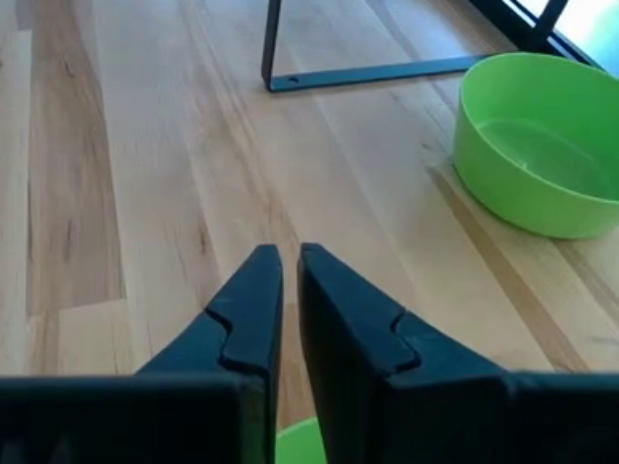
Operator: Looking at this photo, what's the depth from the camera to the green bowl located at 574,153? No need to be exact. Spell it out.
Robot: Thirty-two centimetres.
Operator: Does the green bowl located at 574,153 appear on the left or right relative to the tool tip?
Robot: Right.
